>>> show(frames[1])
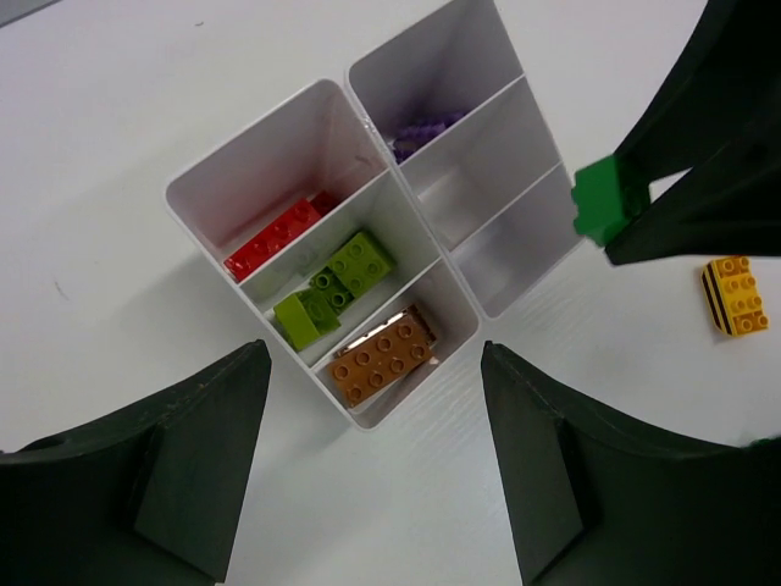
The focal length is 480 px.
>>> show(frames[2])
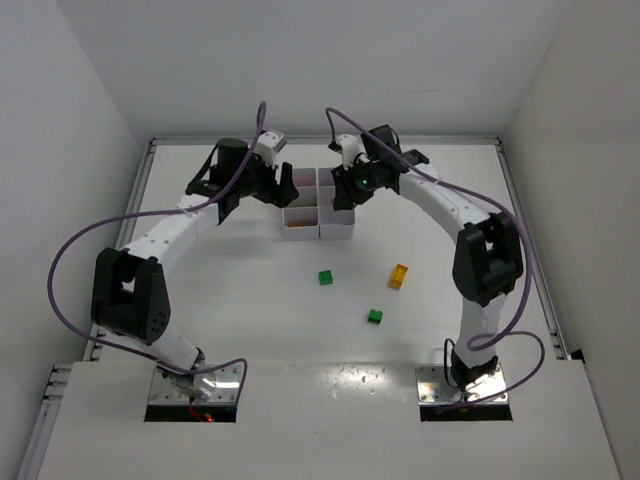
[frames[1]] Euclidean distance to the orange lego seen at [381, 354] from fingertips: 0.159 m
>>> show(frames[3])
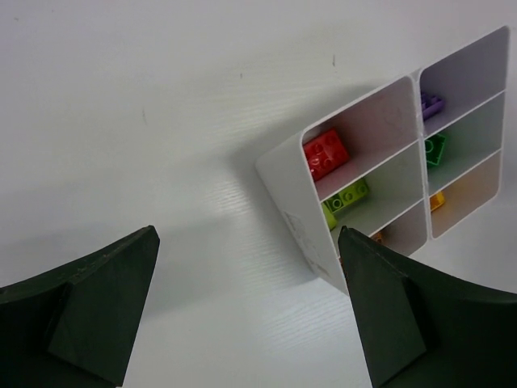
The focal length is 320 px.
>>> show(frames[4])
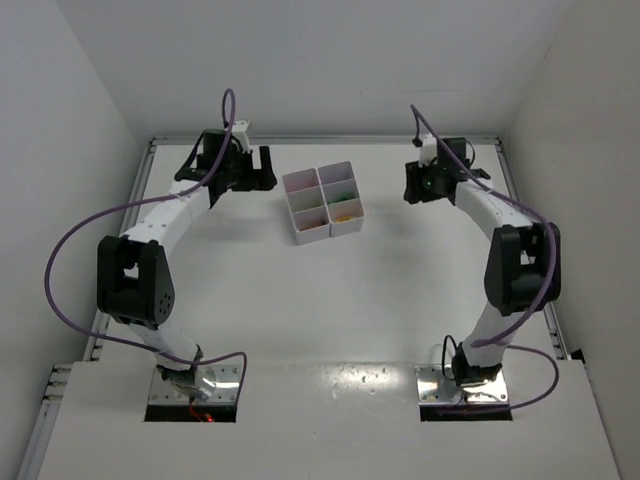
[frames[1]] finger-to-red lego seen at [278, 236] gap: 0.163 m
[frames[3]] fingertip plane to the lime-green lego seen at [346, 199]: 0.118 m
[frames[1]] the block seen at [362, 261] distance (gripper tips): 0.167 m
